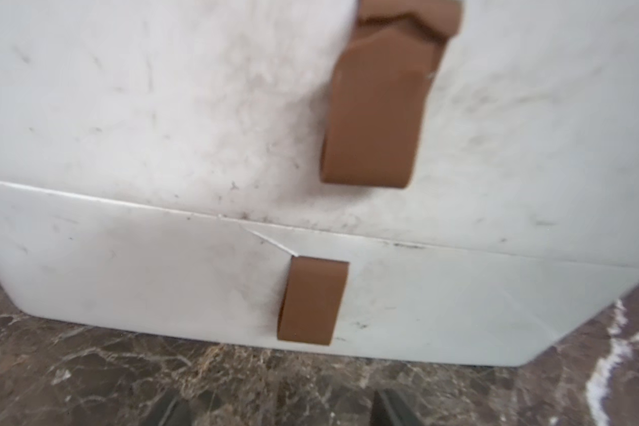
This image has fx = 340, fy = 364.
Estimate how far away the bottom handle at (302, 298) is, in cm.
12.5
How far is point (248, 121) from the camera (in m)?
0.08
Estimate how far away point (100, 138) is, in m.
0.09
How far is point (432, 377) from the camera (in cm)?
15.5
